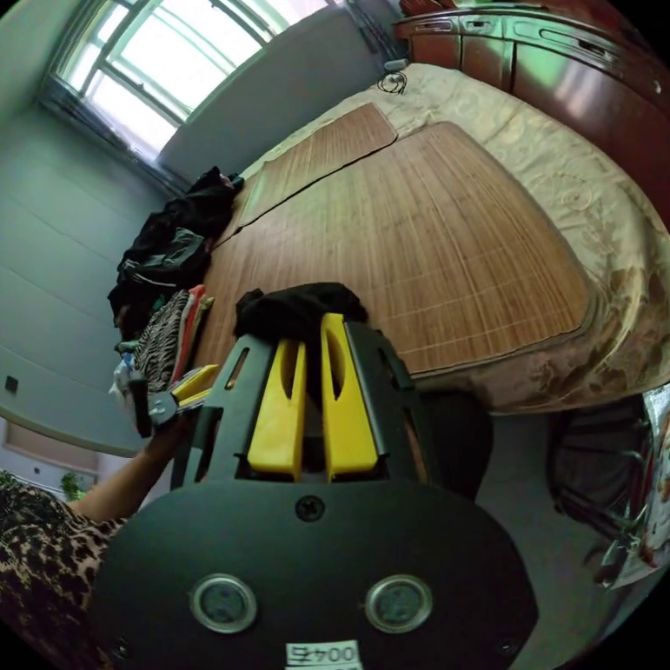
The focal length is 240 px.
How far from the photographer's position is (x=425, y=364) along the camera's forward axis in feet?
1.472

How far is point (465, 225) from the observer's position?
20.11 inches

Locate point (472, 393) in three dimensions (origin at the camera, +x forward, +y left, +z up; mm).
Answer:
(422, -265, -112)

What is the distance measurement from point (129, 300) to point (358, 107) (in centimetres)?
200.7

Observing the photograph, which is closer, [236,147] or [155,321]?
[155,321]

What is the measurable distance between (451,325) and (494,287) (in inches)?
4.72

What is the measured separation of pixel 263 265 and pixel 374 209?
1.570ft

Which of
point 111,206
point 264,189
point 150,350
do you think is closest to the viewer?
point 150,350

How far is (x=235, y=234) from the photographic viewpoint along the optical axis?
1240mm

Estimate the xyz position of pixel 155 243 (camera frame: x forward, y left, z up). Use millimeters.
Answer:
(1228, 1150, 582)

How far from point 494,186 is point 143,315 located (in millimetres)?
1817

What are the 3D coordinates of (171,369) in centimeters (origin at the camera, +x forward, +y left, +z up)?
(85.7, 66.9, -14.9)

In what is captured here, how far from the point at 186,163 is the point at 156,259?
215.3 centimetres

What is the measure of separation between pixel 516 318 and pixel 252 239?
3.602ft

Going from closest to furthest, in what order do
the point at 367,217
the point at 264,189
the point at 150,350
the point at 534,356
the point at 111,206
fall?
the point at 534,356 → the point at 367,217 → the point at 150,350 → the point at 264,189 → the point at 111,206

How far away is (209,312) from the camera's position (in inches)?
40.35

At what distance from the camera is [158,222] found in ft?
4.094

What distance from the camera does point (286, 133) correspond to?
2058mm

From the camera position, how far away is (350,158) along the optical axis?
0.920 meters

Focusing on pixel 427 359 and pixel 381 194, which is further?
pixel 381 194

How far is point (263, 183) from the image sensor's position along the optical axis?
4.441ft

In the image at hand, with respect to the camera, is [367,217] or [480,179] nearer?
[480,179]

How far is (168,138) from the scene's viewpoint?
1979mm
